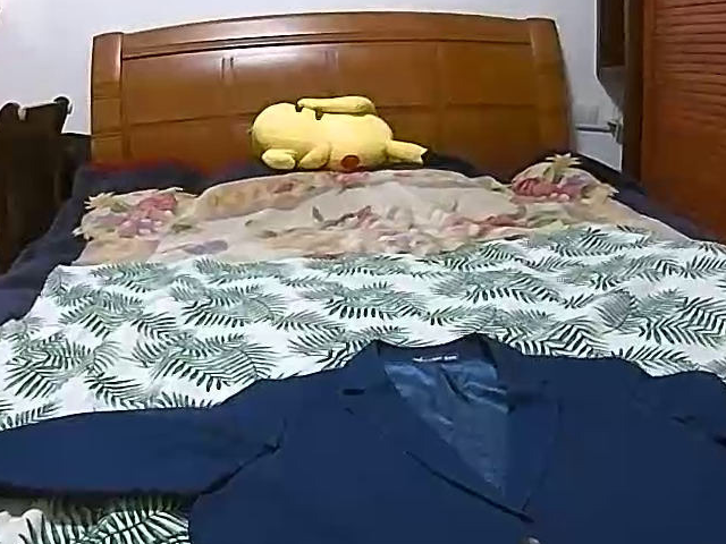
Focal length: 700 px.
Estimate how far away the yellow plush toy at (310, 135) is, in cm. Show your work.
Actual span ≈ 39.0 cm
Opposite edges: (251, 138), (394, 131)
Apparent span = √((394 - 251)² + (138 - 131)²) = 143 px
Depth = focal length · actual span / apparent span = 700 · 39.0 / 143 = 190.9 cm
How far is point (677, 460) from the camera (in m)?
0.55
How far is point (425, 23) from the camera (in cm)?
194.7
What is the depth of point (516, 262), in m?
1.15
